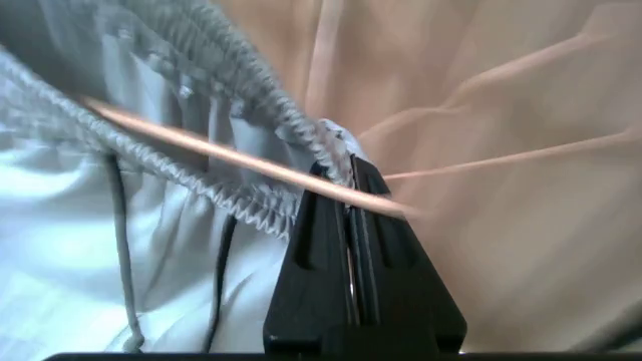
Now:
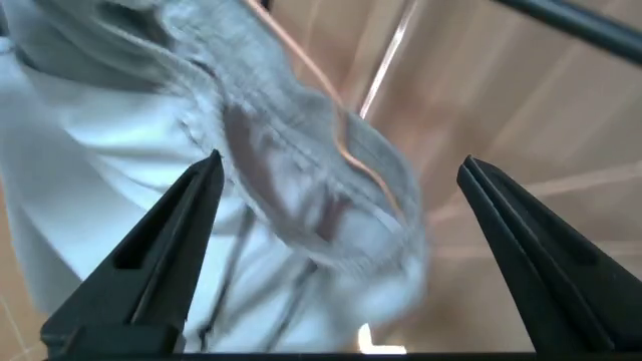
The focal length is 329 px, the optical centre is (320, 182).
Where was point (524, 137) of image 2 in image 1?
[471, 61]
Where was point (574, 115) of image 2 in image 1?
[513, 25]
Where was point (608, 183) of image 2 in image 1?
[560, 88]
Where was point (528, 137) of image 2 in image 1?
[474, 60]
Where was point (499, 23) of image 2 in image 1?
out of view
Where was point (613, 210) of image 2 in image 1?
[570, 115]
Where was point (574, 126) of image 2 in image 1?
[516, 37]
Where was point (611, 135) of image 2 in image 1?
[553, 37]
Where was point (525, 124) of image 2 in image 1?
[469, 47]
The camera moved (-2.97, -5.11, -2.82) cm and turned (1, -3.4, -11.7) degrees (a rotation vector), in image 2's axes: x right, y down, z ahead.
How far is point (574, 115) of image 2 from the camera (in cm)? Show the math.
Match in image 1: (513, 25)
Lens distortion: small
With the camera's turn undone = (513, 25) rotated by (-1, 3.4, 11.7) degrees = (567, 71)
Shift in y = 71 - 115 = -44 px
Pixels from centre = 71 - 182 = -111 px
Depth = (focal length * move down - pixels from centre * move ahead) / shift = (329 * (-5.11) - (-111) * (-2.82)) / (-44) = (-1681.19 - 313.02) / (-44) = -1994.21 / (-44) = 45.3 cm
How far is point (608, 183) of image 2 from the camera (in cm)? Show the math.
Match in image 1: (560, 88)
Lens distortion: small
With the camera's turn undone = (560, 88) rotated by (-1, 3.4, 11.7) degrees = (605, 145)
Shift in y = 145 - 183 = -38 px
Pixels from centre = 145 - 182 = -37 px
Depth = (focal length * move down - pixels from centre * move ahead) / shift = (329 * (-5.11) - (-37) * (-2.82)) / (-38) = (-1681.19 - 104.34) / (-38) = -1785.53 / (-38) = 47.0 cm
